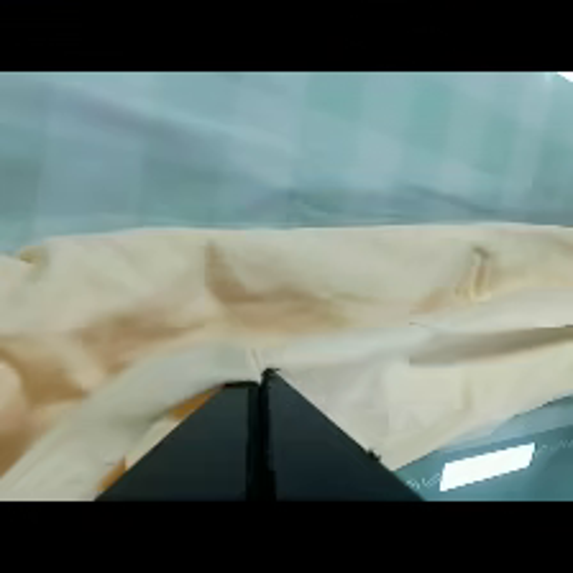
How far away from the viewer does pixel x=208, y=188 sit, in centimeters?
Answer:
26 centimeters
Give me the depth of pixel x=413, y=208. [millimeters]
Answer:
347 millimeters
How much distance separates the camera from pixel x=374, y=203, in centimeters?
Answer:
33 centimeters
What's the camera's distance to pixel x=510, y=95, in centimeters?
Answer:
39 centimeters
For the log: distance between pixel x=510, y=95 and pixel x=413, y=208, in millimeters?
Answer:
113 millimeters
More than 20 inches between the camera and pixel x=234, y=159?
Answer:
no
